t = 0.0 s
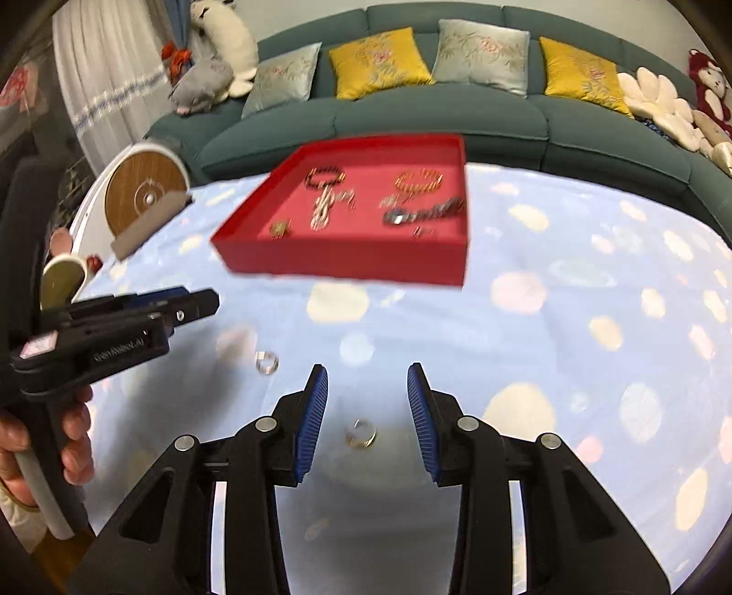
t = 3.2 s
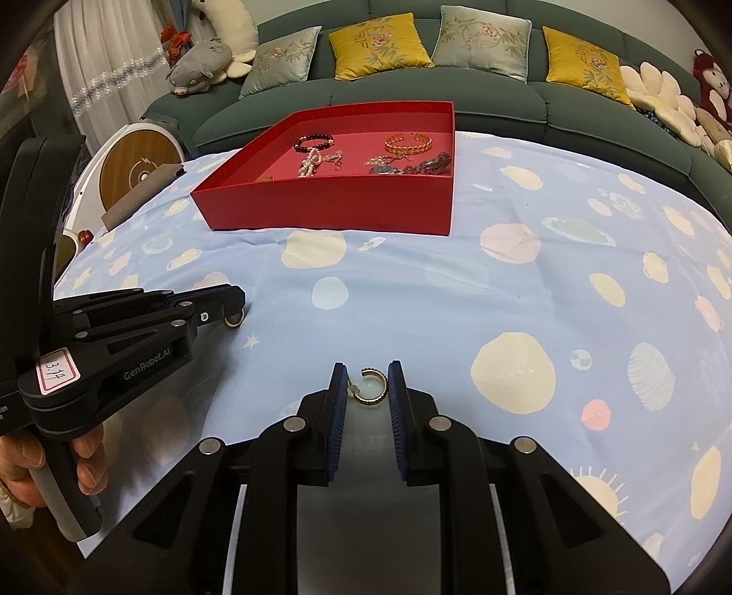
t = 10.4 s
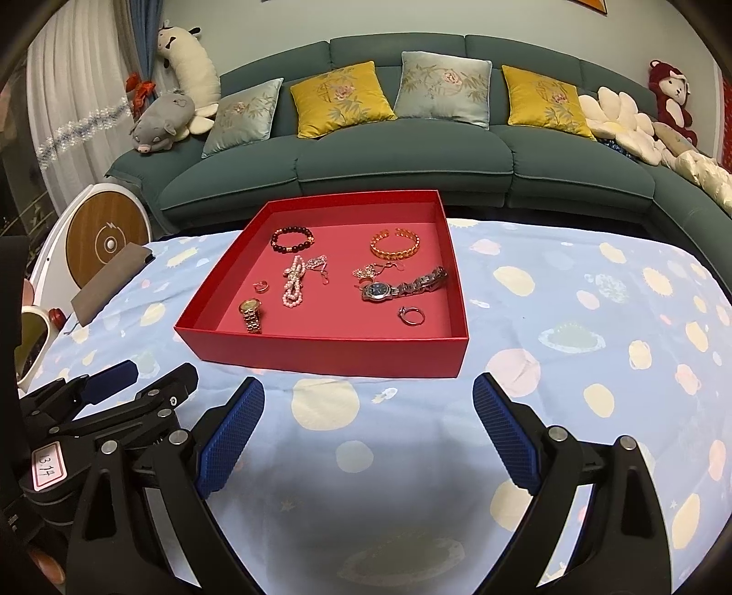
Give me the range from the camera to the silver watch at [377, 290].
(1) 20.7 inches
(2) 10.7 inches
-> (2)
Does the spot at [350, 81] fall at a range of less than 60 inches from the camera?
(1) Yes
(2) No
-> (1)
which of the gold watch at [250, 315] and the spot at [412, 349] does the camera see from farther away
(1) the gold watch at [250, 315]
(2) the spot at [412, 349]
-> (1)
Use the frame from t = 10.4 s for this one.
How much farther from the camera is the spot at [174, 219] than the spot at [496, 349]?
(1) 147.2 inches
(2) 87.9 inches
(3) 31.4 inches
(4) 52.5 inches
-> (3)
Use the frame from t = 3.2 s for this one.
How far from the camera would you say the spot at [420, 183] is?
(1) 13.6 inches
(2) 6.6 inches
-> (2)
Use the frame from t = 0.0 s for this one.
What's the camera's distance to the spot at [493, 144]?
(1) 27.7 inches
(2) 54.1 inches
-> (1)
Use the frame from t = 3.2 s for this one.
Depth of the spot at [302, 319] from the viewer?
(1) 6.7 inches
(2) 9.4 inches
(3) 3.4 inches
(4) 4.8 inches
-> (1)
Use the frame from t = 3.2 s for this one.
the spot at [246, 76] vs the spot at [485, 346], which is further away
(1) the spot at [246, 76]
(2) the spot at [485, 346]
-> (1)
